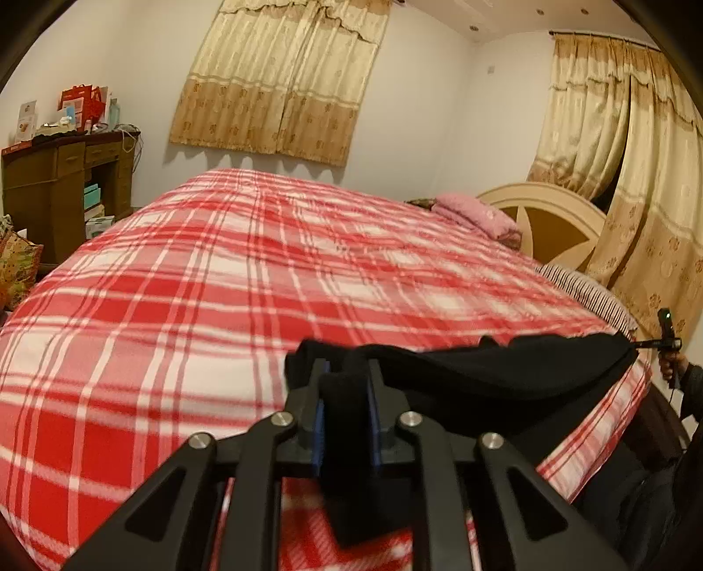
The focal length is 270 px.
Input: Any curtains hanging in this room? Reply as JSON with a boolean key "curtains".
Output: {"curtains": true}
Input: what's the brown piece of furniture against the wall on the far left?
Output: a wooden desk
Input: Give the depth of the bed at (220,286) relative to the camera. Round it. Say it as you would aloud.
Output: Twenty-five centimetres.
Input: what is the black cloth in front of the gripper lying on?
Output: The black cloth is lying on the bed's red and white plaid cover.
Input: the surface at (544,293) or the surface at (327,310) nearer to camera
Output: The surface at (327,310).
Input: How far back from the lens is the surface at (309,184)? Round it. Say it as you would aloud.
Output: One hundred twenty-three centimetres.
